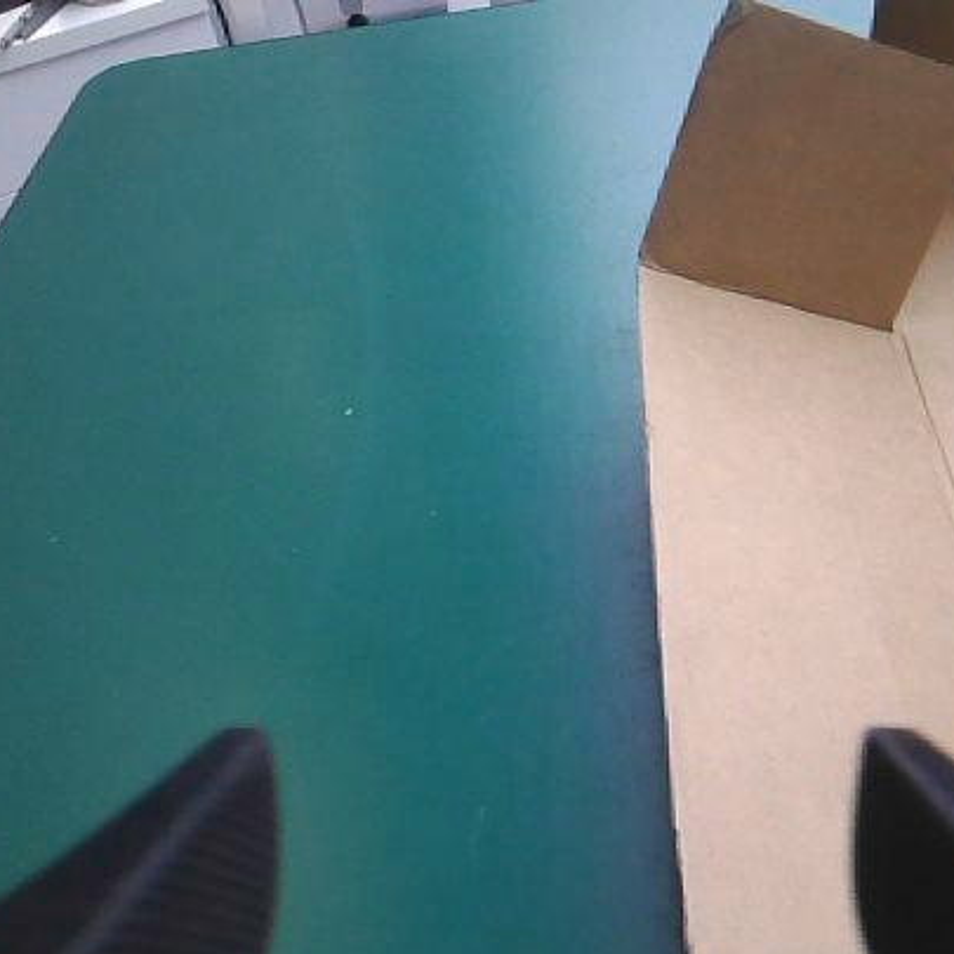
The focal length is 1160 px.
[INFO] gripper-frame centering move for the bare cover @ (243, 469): 11.3 centimetres to the left, 6.2 centimetres down
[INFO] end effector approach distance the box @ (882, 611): 18.4 centimetres
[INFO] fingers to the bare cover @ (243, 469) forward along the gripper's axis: 29.1 centimetres
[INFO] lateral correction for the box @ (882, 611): right
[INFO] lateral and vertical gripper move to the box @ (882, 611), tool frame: 8.6 centimetres to the right, 6.7 centimetres down
